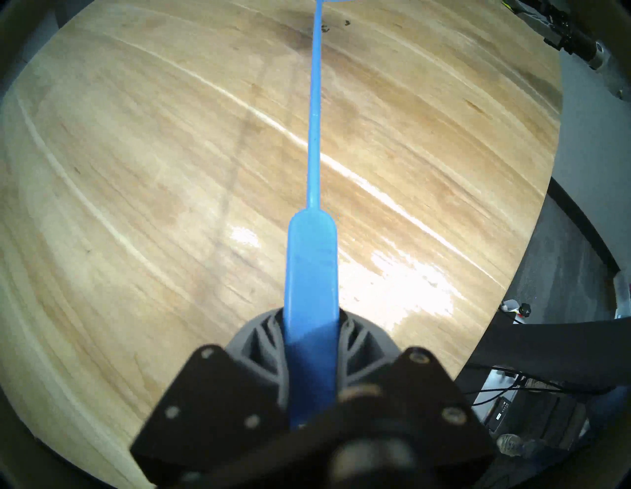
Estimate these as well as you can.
**The spot at (168,32) vs the spot at (194,257): is the first one nearer the camera? Answer yes or no.**
no

**So how far away from us is the spot at (162,69) in this picture (cm)?**
27.0 cm

**What's the z-distance of the spot at (376,238) from the camera (cm)?**
24.1 cm

**Roughly how far is the spot at (360,278) from the spot at (376,238) in the actual scene (cm)?**
4.5 cm

**Please identify which of the spot at (253,83) and the spot at (360,278) is nearest the camera.**
the spot at (360,278)

